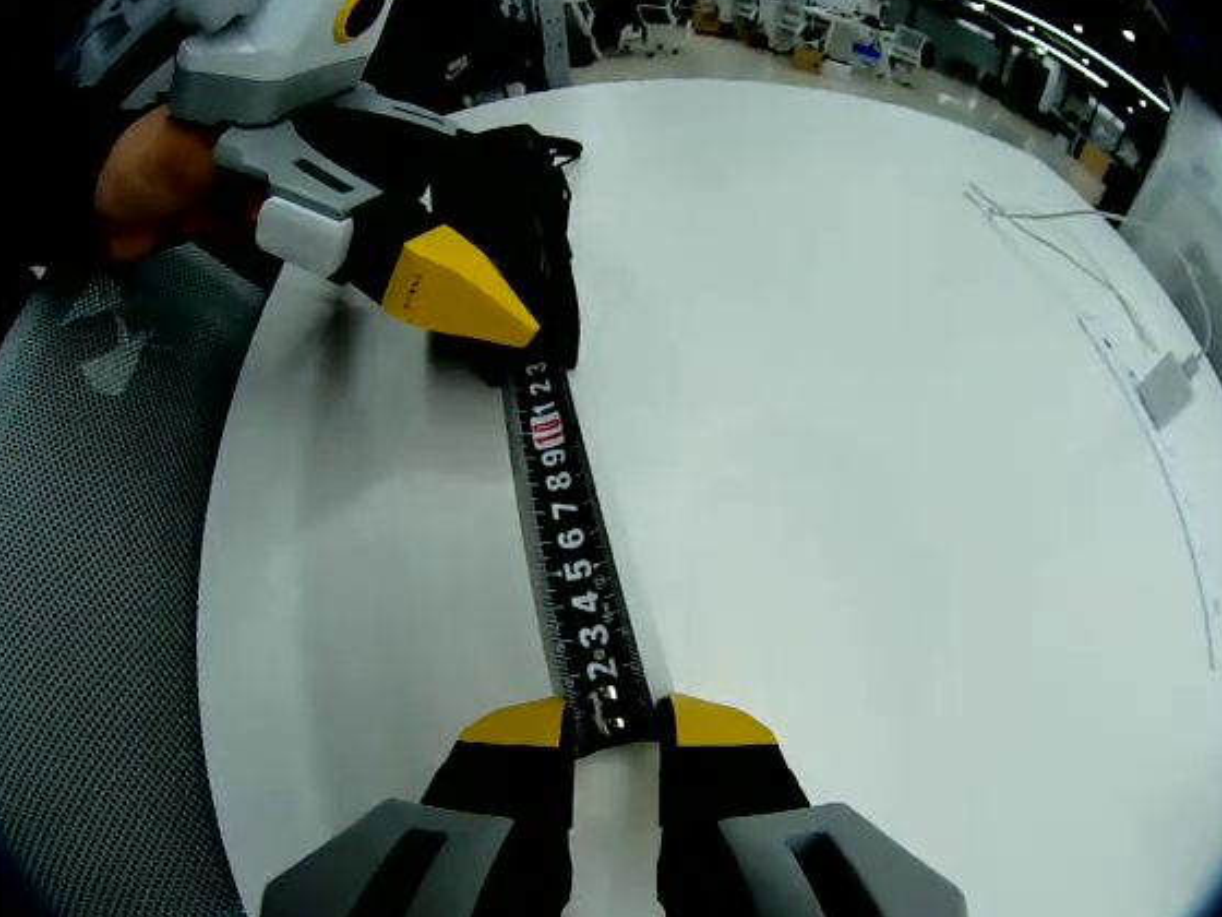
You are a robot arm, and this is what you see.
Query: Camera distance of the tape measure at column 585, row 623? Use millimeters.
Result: approx. 114 millimeters
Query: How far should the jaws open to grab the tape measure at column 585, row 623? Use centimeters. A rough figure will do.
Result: approx. 2 centimeters
